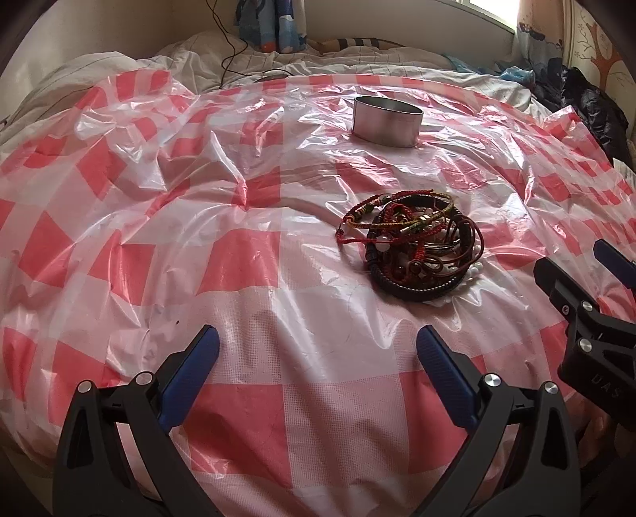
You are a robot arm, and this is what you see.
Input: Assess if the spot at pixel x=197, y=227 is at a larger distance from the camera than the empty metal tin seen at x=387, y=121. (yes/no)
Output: No.
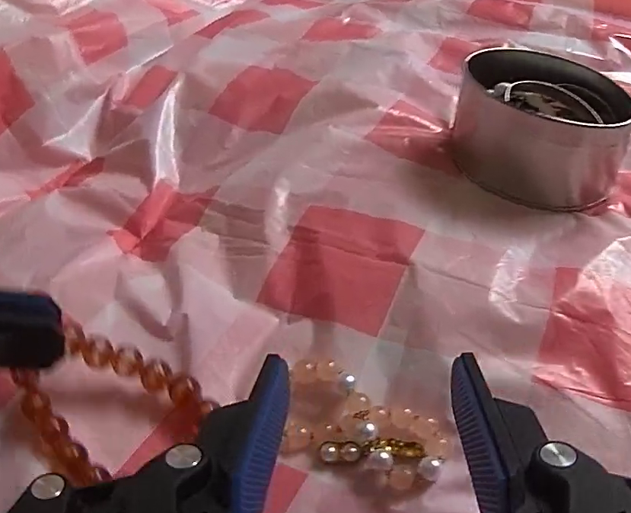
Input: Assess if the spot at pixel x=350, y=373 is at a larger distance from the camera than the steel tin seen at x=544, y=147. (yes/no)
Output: No.
